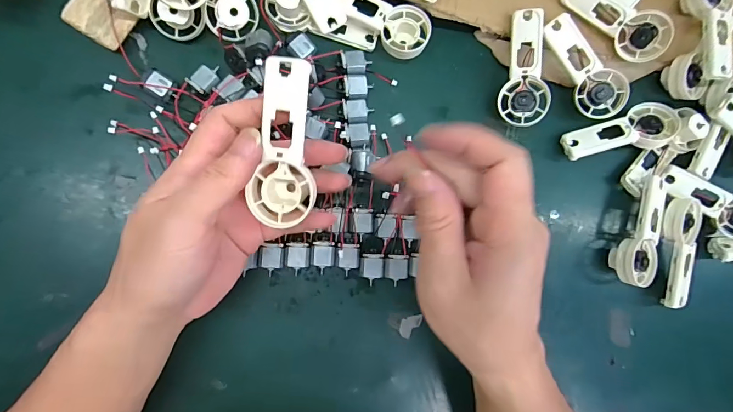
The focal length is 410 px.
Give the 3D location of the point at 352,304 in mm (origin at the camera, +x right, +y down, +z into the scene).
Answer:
(-11, 81, 333)

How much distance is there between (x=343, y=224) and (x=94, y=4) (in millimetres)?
251

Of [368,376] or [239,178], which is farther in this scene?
[368,376]

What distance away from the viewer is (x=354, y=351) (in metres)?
0.33

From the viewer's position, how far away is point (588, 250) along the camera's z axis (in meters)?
0.37

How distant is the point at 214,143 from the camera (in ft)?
0.73

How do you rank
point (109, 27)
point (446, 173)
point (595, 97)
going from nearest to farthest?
point (446, 173), point (109, 27), point (595, 97)

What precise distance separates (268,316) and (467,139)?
8.60 inches

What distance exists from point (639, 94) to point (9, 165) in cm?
52.4

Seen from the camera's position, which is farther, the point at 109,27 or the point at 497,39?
the point at 497,39

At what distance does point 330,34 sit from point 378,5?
45mm

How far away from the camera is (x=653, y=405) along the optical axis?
0.37m

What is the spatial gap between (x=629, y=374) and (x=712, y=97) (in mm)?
251

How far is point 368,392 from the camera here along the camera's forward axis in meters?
0.33

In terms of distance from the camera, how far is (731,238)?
351 millimetres

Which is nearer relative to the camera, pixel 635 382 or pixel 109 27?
pixel 109 27

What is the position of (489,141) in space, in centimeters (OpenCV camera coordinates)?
(5.7, -3.0, 18.9)

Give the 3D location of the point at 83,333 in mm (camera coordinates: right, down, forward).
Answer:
(-149, 67, 214)

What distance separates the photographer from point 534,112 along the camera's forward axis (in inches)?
13.22

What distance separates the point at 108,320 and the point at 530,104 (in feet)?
1.07

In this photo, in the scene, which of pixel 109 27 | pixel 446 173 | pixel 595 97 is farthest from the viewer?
pixel 595 97

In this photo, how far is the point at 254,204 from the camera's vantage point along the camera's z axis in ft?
0.79

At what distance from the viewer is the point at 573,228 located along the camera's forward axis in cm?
36.5
